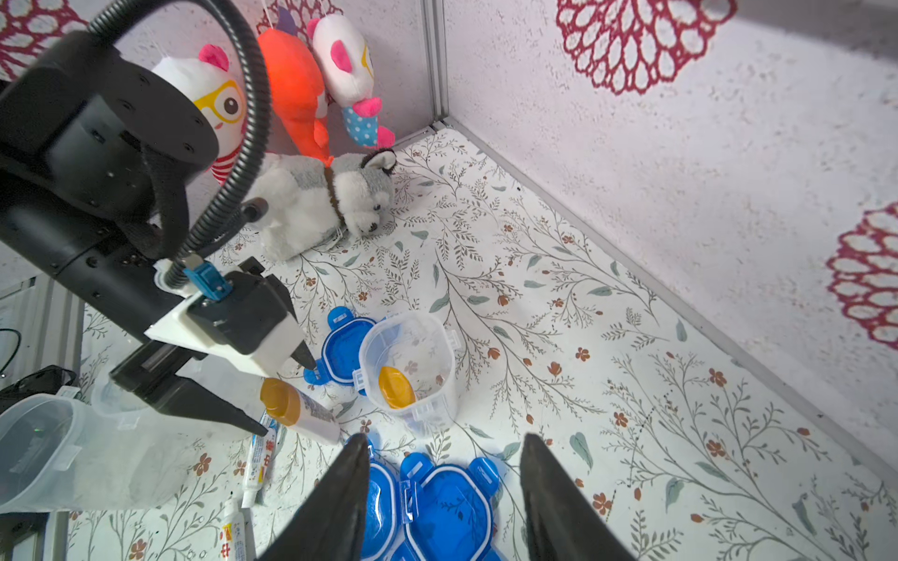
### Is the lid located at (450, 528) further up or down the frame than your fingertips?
down

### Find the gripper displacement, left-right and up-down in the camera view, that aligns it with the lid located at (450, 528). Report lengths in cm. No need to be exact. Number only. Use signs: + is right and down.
[+0, +25]

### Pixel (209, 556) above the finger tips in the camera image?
no

